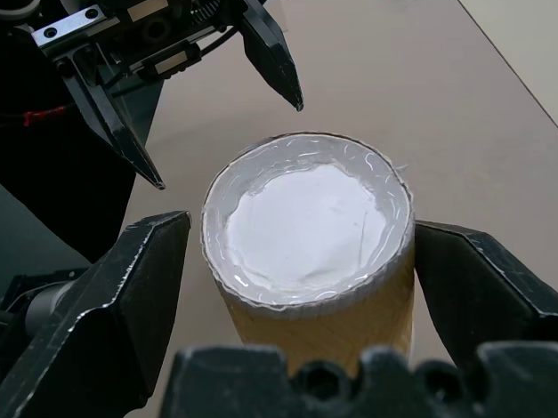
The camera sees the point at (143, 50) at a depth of 6.9 inches.
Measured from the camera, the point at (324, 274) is 3.3 inches away.
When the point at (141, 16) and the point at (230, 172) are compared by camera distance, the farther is the point at (141, 16).
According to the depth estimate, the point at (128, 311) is 2.4 inches from the camera.
